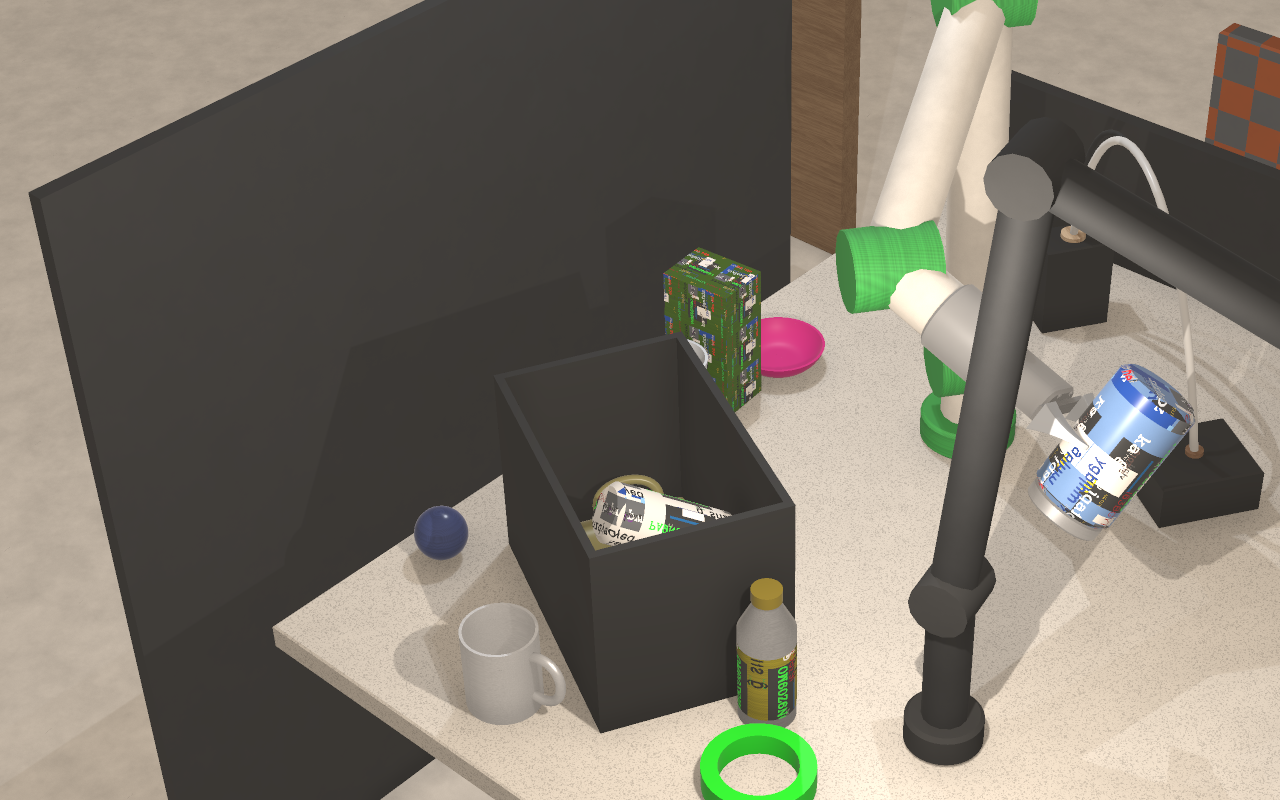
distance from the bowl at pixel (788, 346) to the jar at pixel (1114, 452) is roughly 0.7 meters
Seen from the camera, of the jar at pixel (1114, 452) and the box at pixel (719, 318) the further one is the box.
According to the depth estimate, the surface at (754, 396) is 2.6 meters from the camera.
